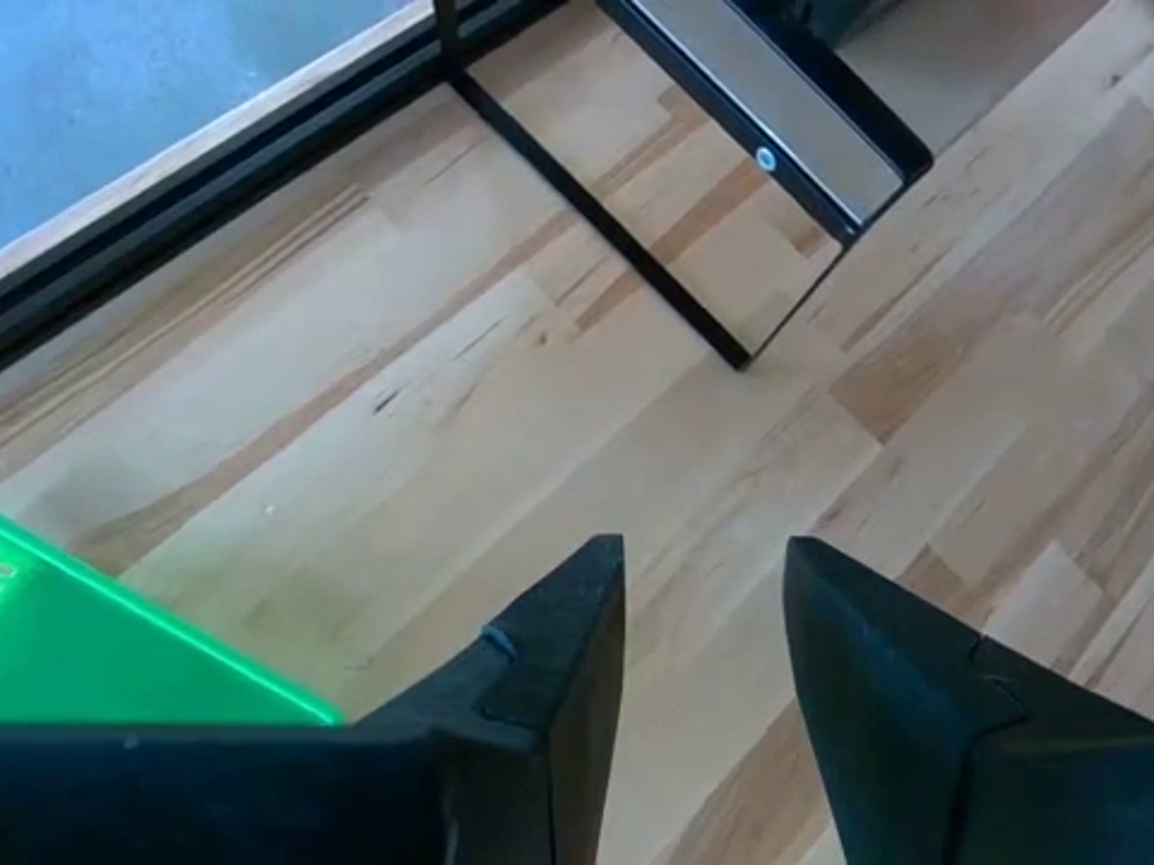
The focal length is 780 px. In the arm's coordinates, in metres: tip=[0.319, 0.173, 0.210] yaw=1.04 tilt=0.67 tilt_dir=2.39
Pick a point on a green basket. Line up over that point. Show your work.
Green basket: pixel (20, 640)
Where the gripper would land: (579, 647)
Offset right in the image ≈ -0.208 m
Offset up in the image ≈ 0.000 m
Image right, in the arm's axes = (cos(yaw), sin(yaw)) = (cos(1.04), sin(1.04)) = (0.506, 0.862)
Image up, in the arm's axes = (-sin(yaw), cos(yaw)) = (-0.862, 0.506)
Move = offset right × image right + offset up × image up = -0.208 × (0.506, 0.862) + 0.000 × (-0.862, 0.506) = (-0.105, -0.179) m
New position = tip + move = (0.319, 0.173) + (-0.105, -0.179) = (0.214, -0.006) m
Distance to move = √((-0.105)² + (-0.179)²) = 0.208 m
Lined up before moving (within 0.02 m)? 0.208 ≥ 0.02, so no
